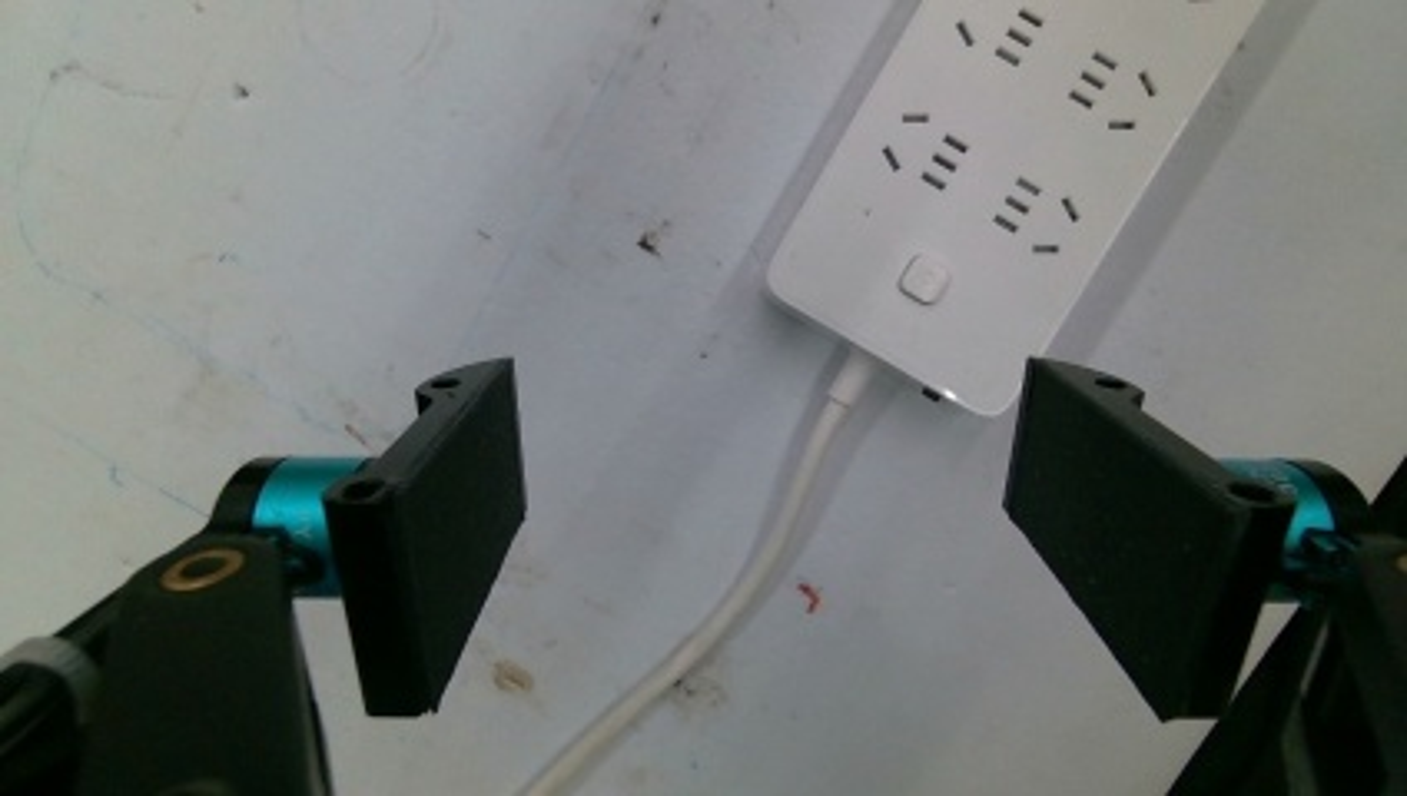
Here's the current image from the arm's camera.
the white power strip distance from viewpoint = 212 millimetres.
